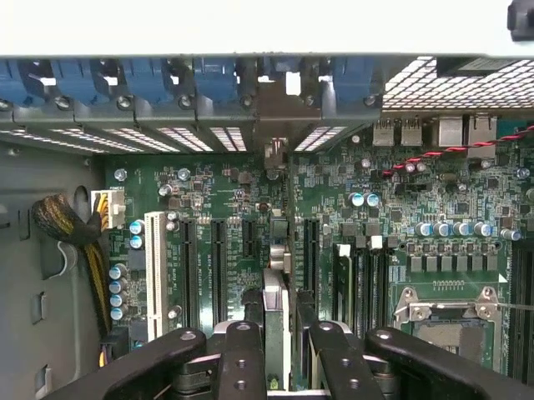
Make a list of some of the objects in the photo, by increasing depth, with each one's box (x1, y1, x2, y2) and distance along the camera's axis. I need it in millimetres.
1. black yellow cable bundle: [32, 194, 111, 338], 149 mm
2. white slot connector: [91, 190, 126, 229], 203 mm
3. white slot connector: [144, 212, 169, 342], 204 mm
4. black memory slot: [242, 219, 257, 258], 208 mm
5. black memory slot: [211, 219, 228, 326], 208 mm
6. blue silver capacitor: [128, 219, 144, 235], 209 mm
7. blue silver capacitor: [129, 235, 144, 249], 210 mm
8. black memory slot: [304, 218, 320, 299], 212 mm
9. blue silver capacitor: [108, 263, 127, 280], 212 mm
10. blue silver capacitor: [108, 278, 127, 294], 212 mm
11. blue silver capacitor: [109, 292, 126, 308], 212 mm
12. blue silver capacitor: [110, 305, 128, 321], 213 mm
13. blue silver capacitor: [349, 192, 365, 208], 213 mm
14. blue silver capacitor: [364, 192, 380, 208], 214 mm
15. black memory slot: [179, 219, 199, 328], 217 mm
16. black memory slot: [350, 249, 368, 338], 219 mm
17. black memory slot: [360, 251, 375, 334], 220 mm
18. black memory slot: [375, 251, 390, 327], 221 mm
19. green motherboard: [106, 139, 534, 373], 222 mm
20. black memory slot: [508, 240, 534, 387], 226 mm

